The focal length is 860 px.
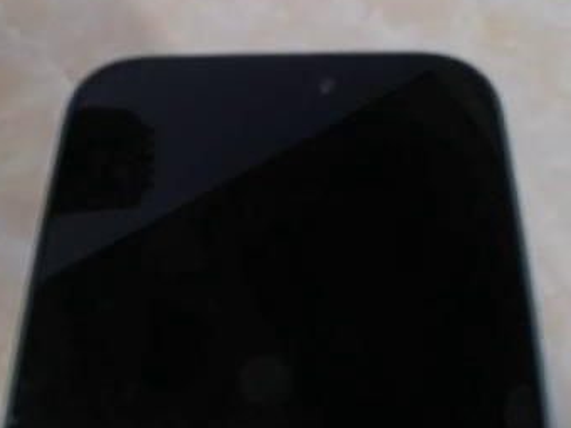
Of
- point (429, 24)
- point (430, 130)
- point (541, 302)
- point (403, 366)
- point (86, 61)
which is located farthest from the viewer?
point (429, 24)

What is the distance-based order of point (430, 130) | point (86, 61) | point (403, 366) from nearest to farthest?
point (403, 366) → point (430, 130) → point (86, 61)

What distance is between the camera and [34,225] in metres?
0.238

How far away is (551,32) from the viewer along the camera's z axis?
328 mm

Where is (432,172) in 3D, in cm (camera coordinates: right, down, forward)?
(2.2, -0.6, 12.6)

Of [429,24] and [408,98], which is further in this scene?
[429,24]

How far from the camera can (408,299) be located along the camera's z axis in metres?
0.115

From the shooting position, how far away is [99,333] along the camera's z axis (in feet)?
0.368

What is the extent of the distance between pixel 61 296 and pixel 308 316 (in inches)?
1.34

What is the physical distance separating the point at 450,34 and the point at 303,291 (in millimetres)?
226

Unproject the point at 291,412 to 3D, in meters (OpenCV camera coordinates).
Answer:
(0.001, 0.025, 0.106)

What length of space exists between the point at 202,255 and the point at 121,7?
212mm

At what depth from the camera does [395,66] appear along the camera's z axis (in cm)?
13.8

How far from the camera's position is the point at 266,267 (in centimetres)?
11.8

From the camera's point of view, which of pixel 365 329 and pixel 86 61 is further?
pixel 86 61

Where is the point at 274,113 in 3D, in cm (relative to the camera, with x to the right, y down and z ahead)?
(-0.2, -1.6, 13.3)

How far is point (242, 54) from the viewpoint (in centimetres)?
14.1

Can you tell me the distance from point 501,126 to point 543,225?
0.452ft

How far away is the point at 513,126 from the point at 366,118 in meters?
0.170

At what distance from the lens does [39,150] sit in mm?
257

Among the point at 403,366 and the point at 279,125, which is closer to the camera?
the point at 403,366

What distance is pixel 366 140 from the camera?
5.11 inches

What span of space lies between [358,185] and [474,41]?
0.211 m
